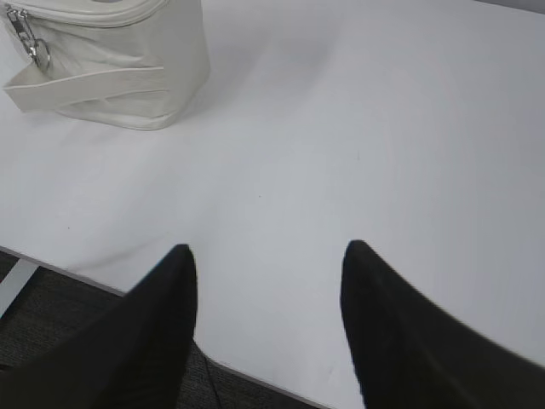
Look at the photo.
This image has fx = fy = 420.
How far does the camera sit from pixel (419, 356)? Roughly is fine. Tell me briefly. Around 7 centimeters.
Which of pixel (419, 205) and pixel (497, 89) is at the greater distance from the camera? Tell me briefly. That would be pixel (497, 89).
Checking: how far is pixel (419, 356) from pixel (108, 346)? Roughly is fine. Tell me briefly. Roughly 5 centimeters.
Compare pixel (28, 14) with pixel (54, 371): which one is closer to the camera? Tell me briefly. The closer one is pixel (54, 371).
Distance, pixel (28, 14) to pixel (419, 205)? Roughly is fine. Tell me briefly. Roughly 37 centimeters.
